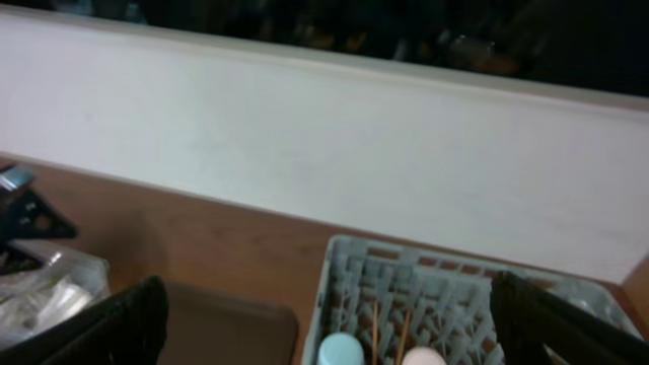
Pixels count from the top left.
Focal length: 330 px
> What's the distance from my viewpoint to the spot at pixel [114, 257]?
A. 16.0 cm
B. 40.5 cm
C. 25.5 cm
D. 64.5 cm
D. 64.5 cm
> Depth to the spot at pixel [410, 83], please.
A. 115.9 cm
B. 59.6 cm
B. 59.6 cm
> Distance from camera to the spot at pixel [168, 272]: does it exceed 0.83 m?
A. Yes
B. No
B. No
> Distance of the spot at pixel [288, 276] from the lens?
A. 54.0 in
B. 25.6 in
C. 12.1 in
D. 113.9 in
B. 25.6 in
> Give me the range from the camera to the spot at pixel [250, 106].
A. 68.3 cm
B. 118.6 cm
A. 68.3 cm
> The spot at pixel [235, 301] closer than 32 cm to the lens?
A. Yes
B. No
B. No
